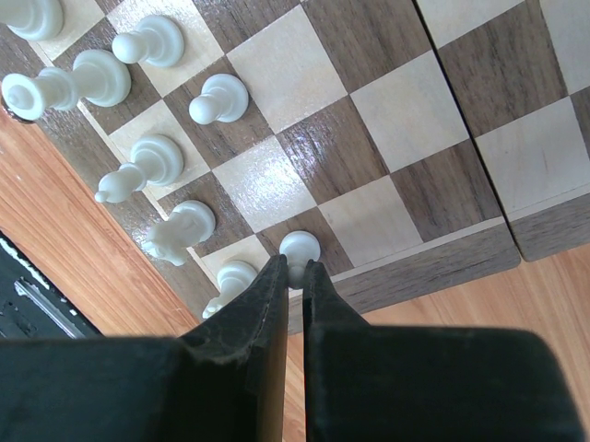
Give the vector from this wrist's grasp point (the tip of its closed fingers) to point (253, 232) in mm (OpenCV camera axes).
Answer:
(-18, -12, 12)

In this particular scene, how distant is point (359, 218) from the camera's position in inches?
5.83

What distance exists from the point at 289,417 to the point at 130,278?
15.1 centimetres

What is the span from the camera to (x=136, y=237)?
0.580 feet

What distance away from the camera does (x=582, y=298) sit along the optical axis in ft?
0.56

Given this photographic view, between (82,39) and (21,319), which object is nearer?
(82,39)

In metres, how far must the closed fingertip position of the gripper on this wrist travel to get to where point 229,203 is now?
0.04

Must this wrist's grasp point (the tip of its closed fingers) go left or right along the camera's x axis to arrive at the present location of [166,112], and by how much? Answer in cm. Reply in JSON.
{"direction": "left", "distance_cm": 4.8}

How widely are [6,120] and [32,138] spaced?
14 millimetres

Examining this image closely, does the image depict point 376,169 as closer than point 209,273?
Yes

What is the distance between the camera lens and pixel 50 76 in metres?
0.12

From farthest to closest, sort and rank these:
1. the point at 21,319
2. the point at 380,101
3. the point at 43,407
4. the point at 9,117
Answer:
1. the point at 21,319
2. the point at 9,117
3. the point at 380,101
4. the point at 43,407

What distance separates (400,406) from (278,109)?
11.8cm

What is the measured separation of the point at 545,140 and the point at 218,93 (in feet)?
0.34

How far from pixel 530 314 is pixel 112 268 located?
8.61 inches

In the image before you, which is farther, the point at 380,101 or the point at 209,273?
the point at 209,273

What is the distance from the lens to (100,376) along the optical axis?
0.108 feet

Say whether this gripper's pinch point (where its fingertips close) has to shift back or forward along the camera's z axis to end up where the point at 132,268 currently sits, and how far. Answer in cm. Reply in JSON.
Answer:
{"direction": "forward", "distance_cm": 7.2}

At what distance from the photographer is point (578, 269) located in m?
0.17

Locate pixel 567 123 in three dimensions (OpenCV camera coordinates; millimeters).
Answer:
(84, -30, 117)

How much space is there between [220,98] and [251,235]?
0.191 feet

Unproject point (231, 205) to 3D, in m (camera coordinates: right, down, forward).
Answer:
(-0.025, -0.006, 0.158)

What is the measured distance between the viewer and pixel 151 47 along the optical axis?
0.12 m

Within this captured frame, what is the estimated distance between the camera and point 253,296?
0.10 metres

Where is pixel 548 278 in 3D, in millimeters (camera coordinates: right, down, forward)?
(113, 26, 171)

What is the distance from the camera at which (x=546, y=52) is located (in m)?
0.11

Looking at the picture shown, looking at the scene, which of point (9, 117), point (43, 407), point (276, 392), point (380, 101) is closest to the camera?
point (43, 407)
